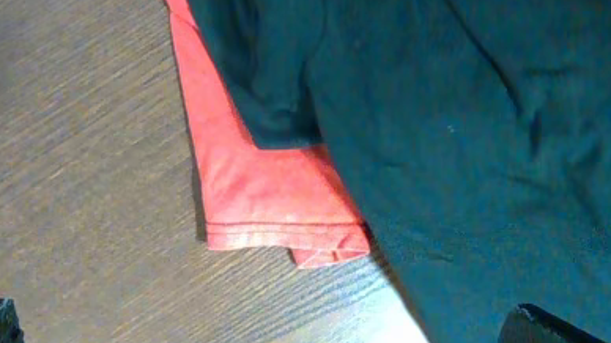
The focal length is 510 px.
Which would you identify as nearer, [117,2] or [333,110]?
[333,110]

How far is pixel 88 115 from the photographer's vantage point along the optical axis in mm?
298

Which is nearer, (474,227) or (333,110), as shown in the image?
(333,110)

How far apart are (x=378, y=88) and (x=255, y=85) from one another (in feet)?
0.224

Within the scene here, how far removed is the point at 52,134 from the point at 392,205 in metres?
0.205

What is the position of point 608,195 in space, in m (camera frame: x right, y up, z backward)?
(0.175, -0.014, -0.312)

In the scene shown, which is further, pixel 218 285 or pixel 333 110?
pixel 218 285

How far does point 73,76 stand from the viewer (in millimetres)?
297

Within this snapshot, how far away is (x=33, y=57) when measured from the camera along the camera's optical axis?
29.4 cm

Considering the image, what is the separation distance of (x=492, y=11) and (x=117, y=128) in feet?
0.755

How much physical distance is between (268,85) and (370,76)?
57 millimetres

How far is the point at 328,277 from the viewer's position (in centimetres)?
31.4

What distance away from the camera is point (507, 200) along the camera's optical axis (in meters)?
0.306

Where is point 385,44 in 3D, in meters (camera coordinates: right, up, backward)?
(0.044, 0.071, -0.288)

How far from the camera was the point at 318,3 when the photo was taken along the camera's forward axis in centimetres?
27.6

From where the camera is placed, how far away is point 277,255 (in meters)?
0.311

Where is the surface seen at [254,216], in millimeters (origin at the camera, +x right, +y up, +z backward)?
(-30, -26, -300)

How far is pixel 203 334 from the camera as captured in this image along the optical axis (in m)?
0.303

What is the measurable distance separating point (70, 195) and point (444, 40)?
0.776 feet

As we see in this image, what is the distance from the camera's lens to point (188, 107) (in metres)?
0.301

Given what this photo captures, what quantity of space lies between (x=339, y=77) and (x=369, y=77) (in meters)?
0.017
